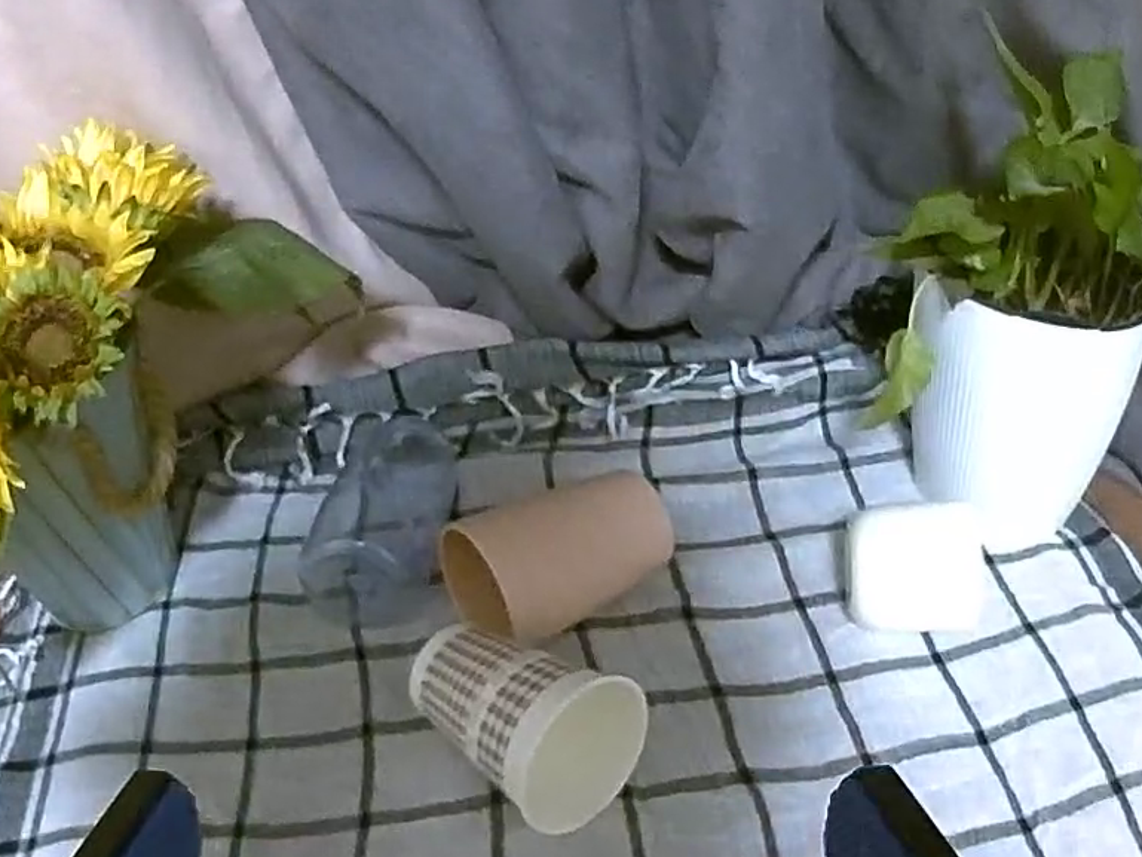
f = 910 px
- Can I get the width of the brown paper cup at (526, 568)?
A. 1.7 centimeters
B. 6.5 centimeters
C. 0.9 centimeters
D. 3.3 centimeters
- B
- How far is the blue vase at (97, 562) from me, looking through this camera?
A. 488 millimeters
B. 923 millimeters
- A
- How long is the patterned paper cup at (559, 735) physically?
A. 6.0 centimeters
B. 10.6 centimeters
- B
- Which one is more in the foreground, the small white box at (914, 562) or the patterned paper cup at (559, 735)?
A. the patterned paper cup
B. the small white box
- A
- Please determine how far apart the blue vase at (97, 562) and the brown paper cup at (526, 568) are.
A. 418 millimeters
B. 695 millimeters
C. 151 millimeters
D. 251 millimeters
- D
